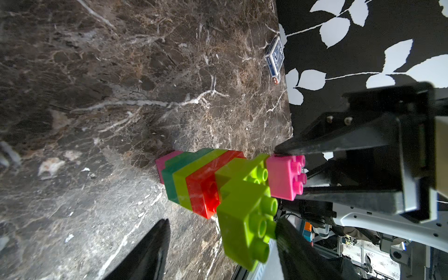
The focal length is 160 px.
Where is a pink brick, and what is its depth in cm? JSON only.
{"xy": [287, 179], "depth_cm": 12.5}
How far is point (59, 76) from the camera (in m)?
0.13
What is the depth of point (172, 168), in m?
0.16
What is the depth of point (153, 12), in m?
0.19
